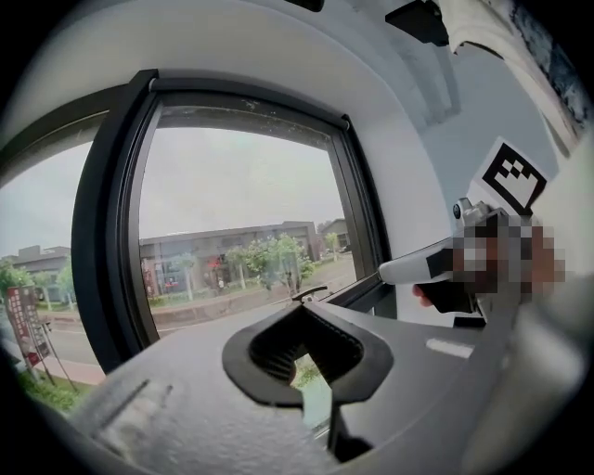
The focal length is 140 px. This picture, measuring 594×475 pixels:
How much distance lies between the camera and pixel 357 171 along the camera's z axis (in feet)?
1.824

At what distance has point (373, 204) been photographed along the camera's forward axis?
0.548 meters

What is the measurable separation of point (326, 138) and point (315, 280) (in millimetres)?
618

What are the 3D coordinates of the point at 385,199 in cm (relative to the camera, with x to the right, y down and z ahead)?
(36.4, -14.8, 52.1)

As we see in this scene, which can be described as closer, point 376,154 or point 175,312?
point 175,312

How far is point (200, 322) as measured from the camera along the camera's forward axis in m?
0.259

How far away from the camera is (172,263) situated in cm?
25.3

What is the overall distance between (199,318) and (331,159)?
730 millimetres

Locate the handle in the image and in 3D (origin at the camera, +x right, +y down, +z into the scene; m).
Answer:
(308, 292), at (0.030, 0.169, 0.393)

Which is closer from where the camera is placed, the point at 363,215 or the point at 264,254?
the point at 264,254

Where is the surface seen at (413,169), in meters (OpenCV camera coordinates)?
(0.425, -0.244, 0.403)

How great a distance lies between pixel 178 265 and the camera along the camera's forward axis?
0.858 ft

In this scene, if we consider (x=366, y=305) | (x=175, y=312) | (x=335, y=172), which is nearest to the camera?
(x=175, y=312)

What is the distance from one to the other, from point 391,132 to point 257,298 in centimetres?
77.5

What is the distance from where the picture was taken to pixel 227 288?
0.312 m

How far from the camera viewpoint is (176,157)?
274mm

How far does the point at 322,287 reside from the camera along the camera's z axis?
42.2 cm

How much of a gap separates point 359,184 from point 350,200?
0.271 ft
